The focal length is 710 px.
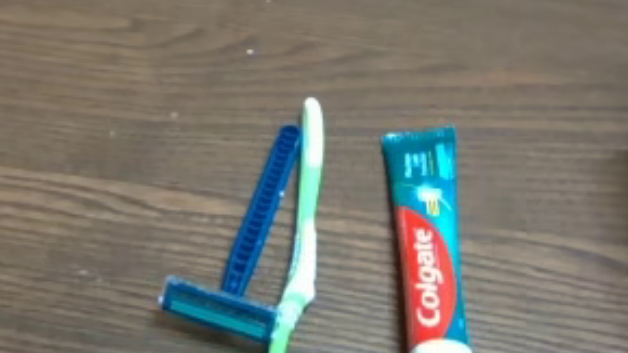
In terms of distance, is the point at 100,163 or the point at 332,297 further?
the point at 100,163

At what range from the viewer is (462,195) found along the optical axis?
12.80 inches

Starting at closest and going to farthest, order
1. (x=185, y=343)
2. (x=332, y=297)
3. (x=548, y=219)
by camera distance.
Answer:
(x=185, y=343) < (x=332, y=297) < (x=548, y=219)

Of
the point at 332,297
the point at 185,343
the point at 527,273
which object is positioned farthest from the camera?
the point at 527,273

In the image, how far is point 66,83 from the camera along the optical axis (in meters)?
0.339

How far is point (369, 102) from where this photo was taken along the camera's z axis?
363 mm

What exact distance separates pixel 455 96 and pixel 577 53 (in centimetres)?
9.6

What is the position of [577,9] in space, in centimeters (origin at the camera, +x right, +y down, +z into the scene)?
(16.5, -10.6, 46.1)

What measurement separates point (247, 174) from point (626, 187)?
7.13 inches

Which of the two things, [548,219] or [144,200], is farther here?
[548,219]

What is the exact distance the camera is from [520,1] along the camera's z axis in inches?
18.04

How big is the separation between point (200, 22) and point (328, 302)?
19.2 cm

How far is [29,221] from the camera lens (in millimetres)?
276

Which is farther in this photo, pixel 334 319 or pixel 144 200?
pixel 144 200

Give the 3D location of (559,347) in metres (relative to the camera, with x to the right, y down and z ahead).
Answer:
(0.093, 0.065, 0.275)

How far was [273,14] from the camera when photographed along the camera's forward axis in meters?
0.408

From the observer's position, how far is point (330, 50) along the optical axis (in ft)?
1.280

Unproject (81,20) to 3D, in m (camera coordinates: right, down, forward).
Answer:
(-0.128, -0.086, 0.377)

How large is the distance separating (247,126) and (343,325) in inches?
4.53

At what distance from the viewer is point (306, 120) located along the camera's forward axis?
1.106 ft

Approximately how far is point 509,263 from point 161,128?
16.6cm

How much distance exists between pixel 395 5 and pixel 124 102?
18.4 centimetres

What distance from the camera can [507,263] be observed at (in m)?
0.301
